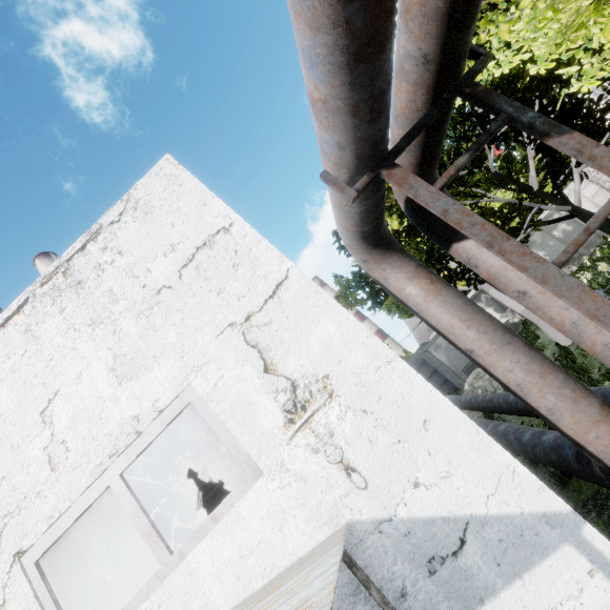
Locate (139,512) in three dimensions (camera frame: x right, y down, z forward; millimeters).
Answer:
(-1809, 2274, 3680)

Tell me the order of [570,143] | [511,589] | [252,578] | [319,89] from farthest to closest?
[252,578] → [511,589] → [570,143] → [319,89]

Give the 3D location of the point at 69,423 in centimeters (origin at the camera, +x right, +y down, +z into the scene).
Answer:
(-285, 144, 409)

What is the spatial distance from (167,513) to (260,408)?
16.7 m

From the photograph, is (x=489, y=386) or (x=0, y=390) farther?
(x=489, y=386)

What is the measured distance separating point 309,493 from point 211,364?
1747 millimetres

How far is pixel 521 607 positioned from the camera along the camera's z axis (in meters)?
2.82

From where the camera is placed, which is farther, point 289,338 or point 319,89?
point 289,338

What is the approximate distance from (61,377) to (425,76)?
5.15 metres

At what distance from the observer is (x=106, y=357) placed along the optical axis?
4.24 metres

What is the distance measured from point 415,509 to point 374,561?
601 mm

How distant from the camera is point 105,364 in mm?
4212

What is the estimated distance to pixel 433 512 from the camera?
3121 mm

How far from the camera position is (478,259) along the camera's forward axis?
4.21 meters

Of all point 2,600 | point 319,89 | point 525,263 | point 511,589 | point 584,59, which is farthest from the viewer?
point 584,59

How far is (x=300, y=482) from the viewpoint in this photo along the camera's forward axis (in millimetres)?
3415

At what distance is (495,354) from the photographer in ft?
12.4

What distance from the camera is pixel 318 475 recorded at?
134 inches

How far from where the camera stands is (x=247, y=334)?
13.0 ft

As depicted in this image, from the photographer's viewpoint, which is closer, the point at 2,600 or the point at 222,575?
the point at 222,575

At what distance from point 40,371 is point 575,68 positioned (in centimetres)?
782

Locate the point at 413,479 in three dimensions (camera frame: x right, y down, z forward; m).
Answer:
(1.05, 1.68, 3.22)

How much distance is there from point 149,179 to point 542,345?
1528 centimetres
